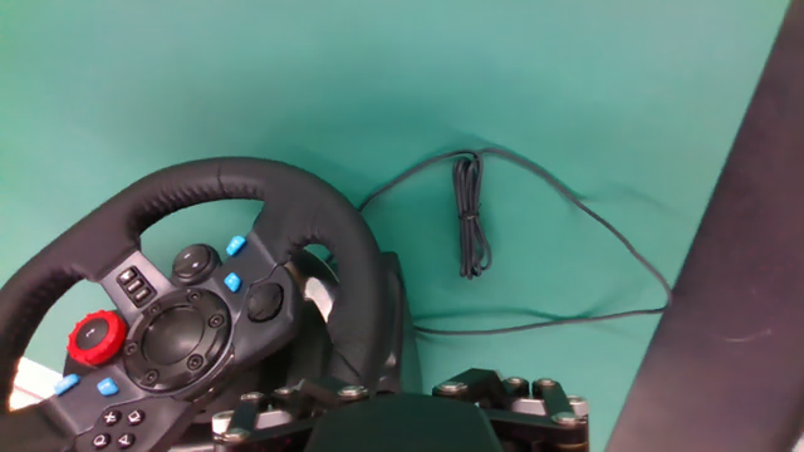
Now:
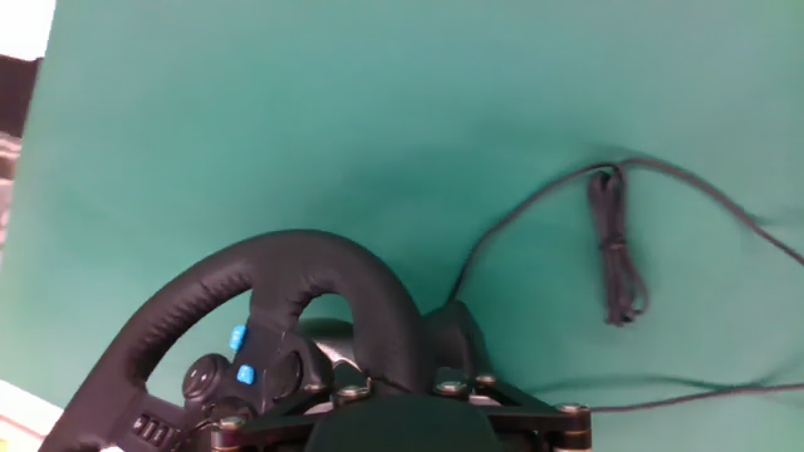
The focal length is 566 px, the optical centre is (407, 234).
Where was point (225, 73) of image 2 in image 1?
[149, 24]
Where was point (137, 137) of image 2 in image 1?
[58, 78]
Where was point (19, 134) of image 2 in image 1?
out of view
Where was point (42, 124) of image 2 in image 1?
out of view
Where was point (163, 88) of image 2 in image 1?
[86, 33]
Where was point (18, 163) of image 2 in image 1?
out of view
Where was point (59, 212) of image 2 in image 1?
out of view
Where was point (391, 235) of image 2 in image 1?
hidden
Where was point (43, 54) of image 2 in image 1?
out of view
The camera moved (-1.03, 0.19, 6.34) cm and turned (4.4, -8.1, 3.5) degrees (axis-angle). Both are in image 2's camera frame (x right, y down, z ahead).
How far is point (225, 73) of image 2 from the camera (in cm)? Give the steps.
Match in image 1: (149, 24)
Lens distortion: small
Corrected for the turn = (149, 24) rotated by (-4.4, 8.1, -3.5) degrees = (235, 94)
Parallax in y = 94 − 73 = 21 px
Pixels from centre = 94 − 234 = -140 px
Depth = (focal length × move down − pixels from centre × move ahead) / parallax = (566 × 0.19 − (-140) × 6.34) / 21 = (107.54 − (-887.6)) / 21 = 995.14 / 21 = 47.4 cm
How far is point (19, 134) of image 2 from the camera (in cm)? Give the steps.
Match in image 1: out of view, so can't triangulate
Depth ≈ 51.7 cm
